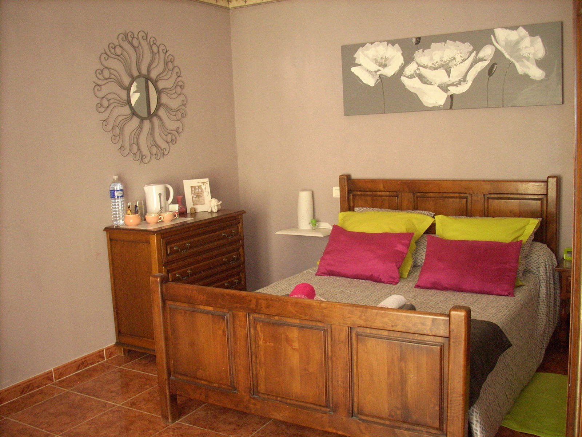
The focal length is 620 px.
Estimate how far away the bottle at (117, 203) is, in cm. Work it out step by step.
Edge pixels: (115, 175), (119, 225)
Real size ~ 32.2 cm
Size in the image = sqrt((119 - 115)**2 + (225 - 175)**2) = 50 px
Depth = focal length * real size / size in the image = 620 * 32.2 / 50 = 399.3 cm
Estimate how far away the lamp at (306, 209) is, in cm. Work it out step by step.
Edge pixels: (305, 190), (305, 229)
Real size ~ 30.3 cm
Size in the image = 229 - 190 = 39 px
Depth = focal length * real size / size in the image = 620 * 30.3 / 39 = 481.7 cm
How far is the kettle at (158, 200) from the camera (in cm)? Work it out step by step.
Edge pixels: (145, 195), (173, 195)
Real size ~ 19.3 cm
Size in the image = 173 - 145 = 28 px
Depth = focal length * real size / size in the image = 620 * 19.3 / 28 = 427.4 cm
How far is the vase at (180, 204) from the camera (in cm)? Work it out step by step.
Edge pixels: (178, 195), (183, 214)
Real size ~ 14.0 cm
Size in the image = sqrt((183 - 178)**2 + (214 - 195)**2) = 20 px
Depth = focal length * real size / size in the image = 620 * 14.0 / 20 = 434.0 cm
